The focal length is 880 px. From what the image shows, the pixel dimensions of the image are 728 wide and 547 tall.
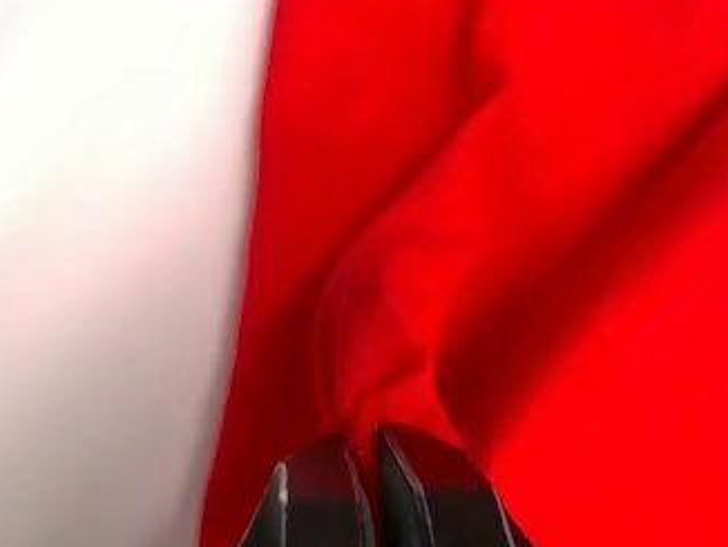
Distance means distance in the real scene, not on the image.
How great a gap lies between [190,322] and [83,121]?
0.140ft

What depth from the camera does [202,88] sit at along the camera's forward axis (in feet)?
0.533

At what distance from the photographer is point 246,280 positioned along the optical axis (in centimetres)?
14.8

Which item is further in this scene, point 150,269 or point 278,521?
point 150,269

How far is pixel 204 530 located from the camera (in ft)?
0.420

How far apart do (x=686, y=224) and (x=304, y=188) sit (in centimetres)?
6.0

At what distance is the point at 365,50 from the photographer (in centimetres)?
15.5

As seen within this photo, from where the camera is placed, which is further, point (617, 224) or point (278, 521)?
point (617, 224)

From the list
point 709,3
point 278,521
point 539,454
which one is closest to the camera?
point 278,521

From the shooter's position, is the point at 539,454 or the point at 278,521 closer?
the point at 278,521

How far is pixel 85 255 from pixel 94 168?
0.054ft

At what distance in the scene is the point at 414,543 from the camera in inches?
2.76

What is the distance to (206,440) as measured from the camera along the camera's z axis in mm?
136

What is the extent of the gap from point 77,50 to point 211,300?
0.055 meters

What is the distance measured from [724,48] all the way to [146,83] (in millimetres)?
104

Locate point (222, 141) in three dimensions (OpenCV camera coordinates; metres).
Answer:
(-0.025, -0.023, 0.158)

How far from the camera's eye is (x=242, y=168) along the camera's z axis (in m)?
0.156

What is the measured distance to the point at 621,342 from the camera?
0.128 m

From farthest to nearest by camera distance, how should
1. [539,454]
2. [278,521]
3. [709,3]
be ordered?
[709,3]
[539,454]
[278,521]

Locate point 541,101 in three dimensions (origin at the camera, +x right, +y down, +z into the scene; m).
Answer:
(0.029, -0.028, 0.152)

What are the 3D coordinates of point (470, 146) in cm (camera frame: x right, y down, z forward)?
(1.7, -2.0, 14.4)

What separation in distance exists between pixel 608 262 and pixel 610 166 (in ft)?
0.066

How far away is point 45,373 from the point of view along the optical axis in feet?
0.458
